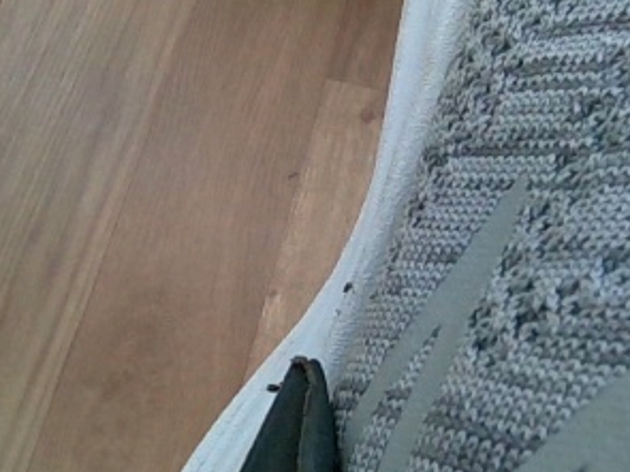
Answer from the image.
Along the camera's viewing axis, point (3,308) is 541 mm out.
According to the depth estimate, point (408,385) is 84 mm from the camera.
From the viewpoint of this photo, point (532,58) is 96 mm away.
